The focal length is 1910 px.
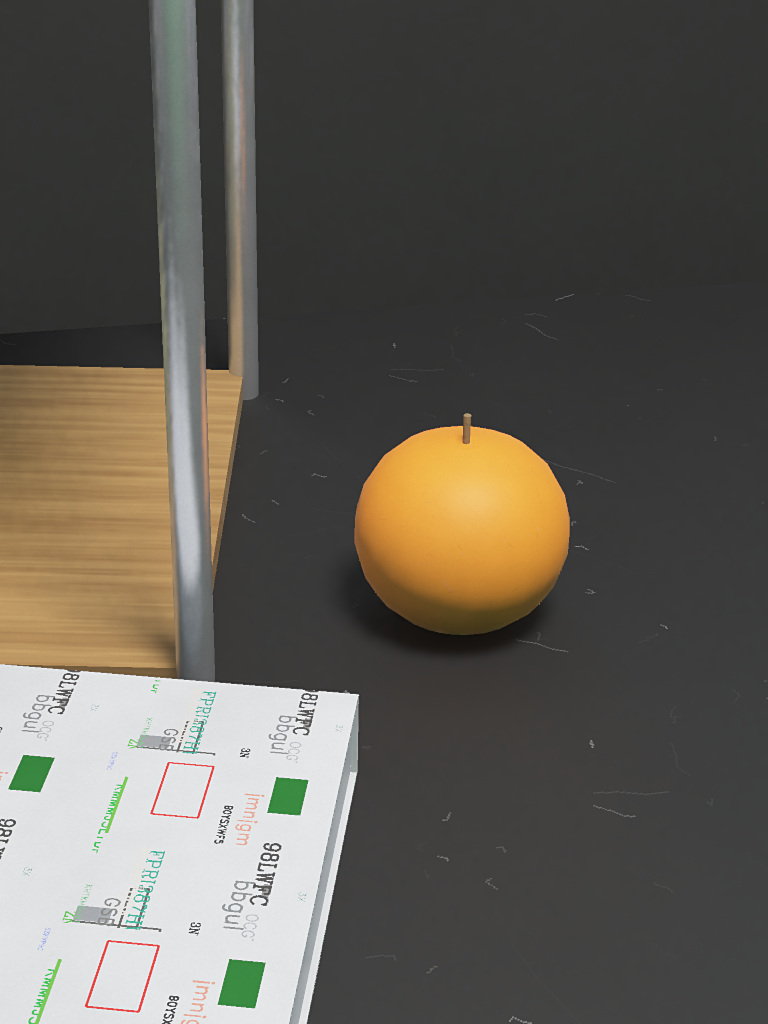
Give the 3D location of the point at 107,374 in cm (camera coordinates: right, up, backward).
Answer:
(-11.6, 5.7, -79.9)

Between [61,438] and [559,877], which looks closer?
[559,877]

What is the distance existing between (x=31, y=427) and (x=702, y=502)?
10.44 inches

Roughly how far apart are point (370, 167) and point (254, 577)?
0.48 m

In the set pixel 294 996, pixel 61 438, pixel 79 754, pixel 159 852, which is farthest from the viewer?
pixel 61 438

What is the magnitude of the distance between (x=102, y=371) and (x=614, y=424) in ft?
0.70

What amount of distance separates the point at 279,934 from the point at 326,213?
693mm

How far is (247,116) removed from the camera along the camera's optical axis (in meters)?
0.74

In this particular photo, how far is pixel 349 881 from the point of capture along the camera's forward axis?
0.55 m

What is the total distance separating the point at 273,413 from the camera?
79.5 centimetres

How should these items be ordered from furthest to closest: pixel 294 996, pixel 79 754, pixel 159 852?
1. pixel 79 754
2. pixel 159 852
3. pixel 294 996

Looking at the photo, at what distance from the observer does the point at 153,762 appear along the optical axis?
0.55 meters

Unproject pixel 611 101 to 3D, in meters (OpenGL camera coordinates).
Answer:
(0.133, 0.241, -1.120)

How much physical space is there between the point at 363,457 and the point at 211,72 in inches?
15.02

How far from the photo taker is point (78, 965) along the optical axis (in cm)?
47.5

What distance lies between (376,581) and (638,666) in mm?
93

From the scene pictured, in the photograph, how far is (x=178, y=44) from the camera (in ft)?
1.67

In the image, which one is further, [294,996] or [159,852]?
[159,852]

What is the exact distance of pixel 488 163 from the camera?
3.687ft

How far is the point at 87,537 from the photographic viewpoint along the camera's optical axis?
2.252 feet

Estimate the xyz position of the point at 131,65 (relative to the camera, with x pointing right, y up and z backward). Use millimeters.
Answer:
(-139, 245, -1050)

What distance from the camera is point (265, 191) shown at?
3.621 feet

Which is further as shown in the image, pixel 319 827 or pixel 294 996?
pixel 319 827
